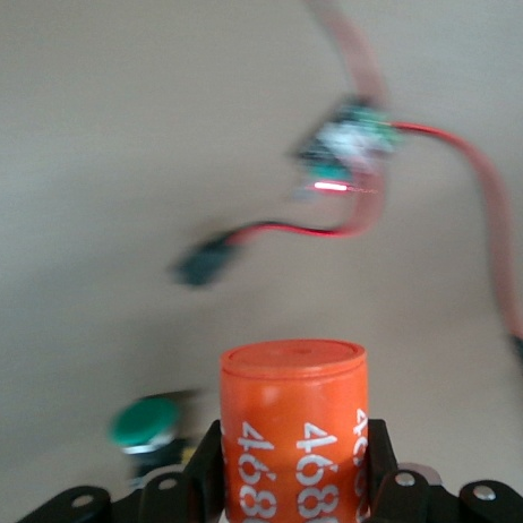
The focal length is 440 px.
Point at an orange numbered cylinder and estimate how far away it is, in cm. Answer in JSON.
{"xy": [292, 393], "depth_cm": 12.1}
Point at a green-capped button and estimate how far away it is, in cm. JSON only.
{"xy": [148, 418], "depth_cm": 27.7}
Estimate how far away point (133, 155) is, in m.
0.24
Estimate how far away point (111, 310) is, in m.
0.27
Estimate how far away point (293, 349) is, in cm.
14.5
